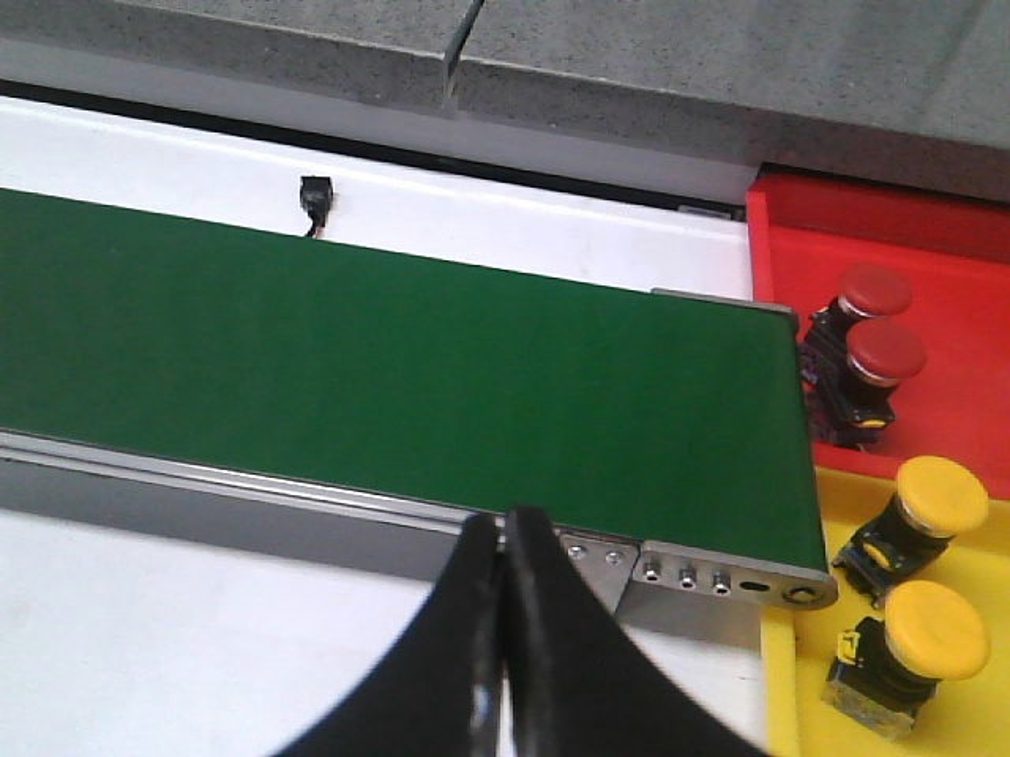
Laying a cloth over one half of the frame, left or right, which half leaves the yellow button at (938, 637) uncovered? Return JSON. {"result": "left"}
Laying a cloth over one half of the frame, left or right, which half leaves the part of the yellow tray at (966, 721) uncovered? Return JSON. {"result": "left"}
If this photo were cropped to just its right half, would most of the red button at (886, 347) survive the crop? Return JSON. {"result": "yes"}
